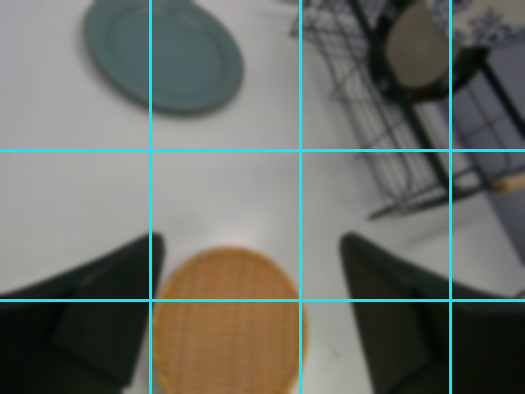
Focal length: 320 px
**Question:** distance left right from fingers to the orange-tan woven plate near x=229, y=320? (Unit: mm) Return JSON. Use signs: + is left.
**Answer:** {"left_mm": 32}

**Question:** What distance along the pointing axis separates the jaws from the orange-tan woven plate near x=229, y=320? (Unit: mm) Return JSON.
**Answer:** {"value_mm": 38}

